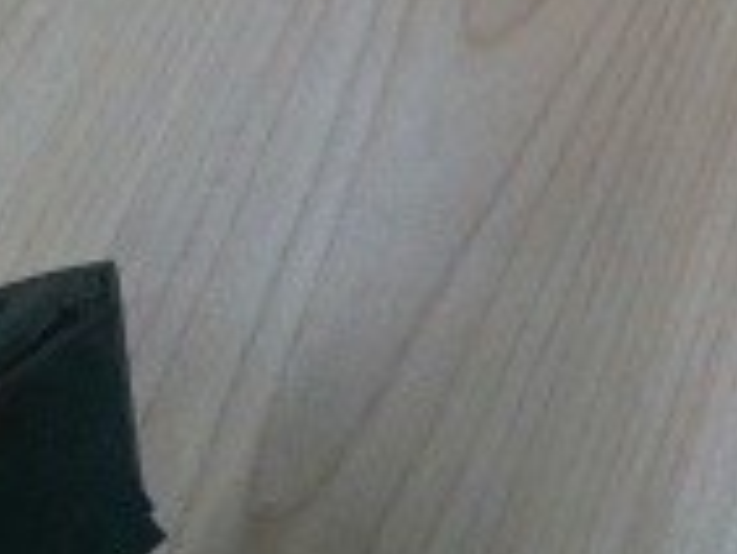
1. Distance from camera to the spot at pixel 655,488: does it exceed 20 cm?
No
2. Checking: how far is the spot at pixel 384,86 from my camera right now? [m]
Maybe 0.127 m.
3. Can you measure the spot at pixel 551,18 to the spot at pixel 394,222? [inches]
Somewhere around 1.2 in.
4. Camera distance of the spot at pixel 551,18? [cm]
About 12.8 cm from the camera.
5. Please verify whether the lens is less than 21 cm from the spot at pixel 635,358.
Yes
